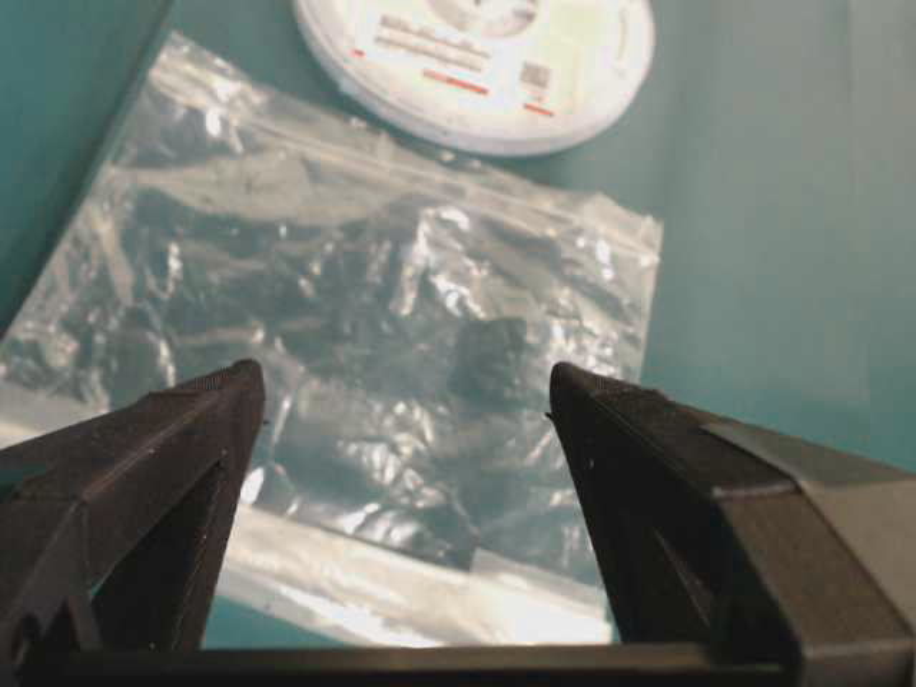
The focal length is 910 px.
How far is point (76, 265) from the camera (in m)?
0.335
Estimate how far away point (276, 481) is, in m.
0.313
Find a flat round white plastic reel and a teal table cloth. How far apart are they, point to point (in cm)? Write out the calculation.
Flat round white plastic reel: at (480, 59), depth ≈ 42.4 cm
Teal table cloth: at (773, 188), depth ≈ 43.9 cm
Offset across the image ≈ 15.3 cm
Depth offset = 43.9 - 42.4 = 1.5 cm
Distance = √(offset across the image² + depth offset²) = √(15.3² + 1.5²) = 15.4 cm
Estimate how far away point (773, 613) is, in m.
0.073
